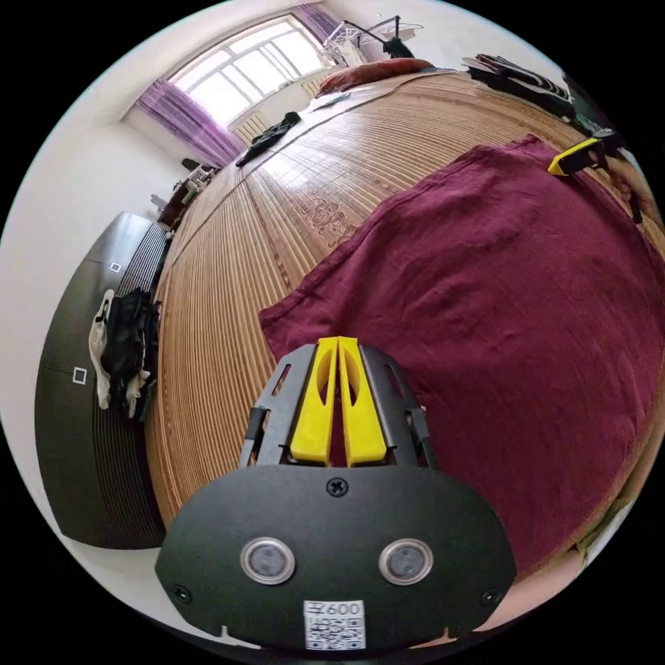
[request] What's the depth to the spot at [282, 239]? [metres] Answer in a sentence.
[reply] The distance from the camera to the spot at [282, 239] is 0.452 m.
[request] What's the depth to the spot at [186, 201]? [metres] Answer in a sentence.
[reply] The distance from the camera to the spot at [186, 201] is 1.767 m.
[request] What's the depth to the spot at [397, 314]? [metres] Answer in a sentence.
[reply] The distance from the camera to the spot at [397, 314] is 0.263 m.
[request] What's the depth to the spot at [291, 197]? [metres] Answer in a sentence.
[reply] The distance from the camera to the spot at [291, 197] is 0.495 m.
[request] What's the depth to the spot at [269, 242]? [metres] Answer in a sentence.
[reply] The distance from the camera to the spot at [269, 242] is 0.476 m.
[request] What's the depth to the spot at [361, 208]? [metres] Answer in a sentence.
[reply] The distance from the camera to the spot at [361, 208] is 0.362 m.
